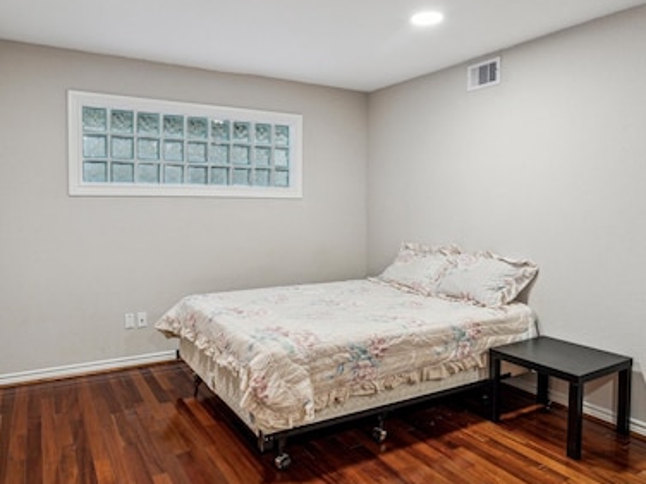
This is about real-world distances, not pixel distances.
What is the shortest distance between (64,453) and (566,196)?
3295 millimetres

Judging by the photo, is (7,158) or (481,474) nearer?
(481,474)

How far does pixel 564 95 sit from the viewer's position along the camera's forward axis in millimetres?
3253

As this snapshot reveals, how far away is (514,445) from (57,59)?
154 inches

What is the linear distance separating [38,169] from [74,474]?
2169 millimetres

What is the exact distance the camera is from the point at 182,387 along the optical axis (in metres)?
3.50

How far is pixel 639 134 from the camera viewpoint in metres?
2.88

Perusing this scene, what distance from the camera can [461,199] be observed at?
402cm

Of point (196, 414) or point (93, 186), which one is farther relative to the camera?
point (93, 186)

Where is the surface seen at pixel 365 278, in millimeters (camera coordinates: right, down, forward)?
(403, 358, 4909)

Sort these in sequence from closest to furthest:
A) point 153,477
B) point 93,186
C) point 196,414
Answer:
point 153,477, point 196,414, point 93,186

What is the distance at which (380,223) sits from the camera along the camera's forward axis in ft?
16.2

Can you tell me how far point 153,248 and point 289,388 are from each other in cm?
207

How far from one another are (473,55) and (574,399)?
8.21 feet

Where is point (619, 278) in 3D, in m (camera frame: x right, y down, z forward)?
(1.73, 0.21, 3.00)

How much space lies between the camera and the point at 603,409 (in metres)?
3.09

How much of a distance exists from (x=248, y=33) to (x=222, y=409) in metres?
2.43

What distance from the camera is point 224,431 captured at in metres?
2.84

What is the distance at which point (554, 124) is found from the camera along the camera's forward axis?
10.9 feet

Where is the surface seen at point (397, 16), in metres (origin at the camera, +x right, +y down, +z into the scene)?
(0.44, -1.36, 2.98)

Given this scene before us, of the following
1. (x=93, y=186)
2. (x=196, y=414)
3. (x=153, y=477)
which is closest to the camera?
(x=153, y=477)

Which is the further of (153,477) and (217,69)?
(217,69)

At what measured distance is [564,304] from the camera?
10.8ft
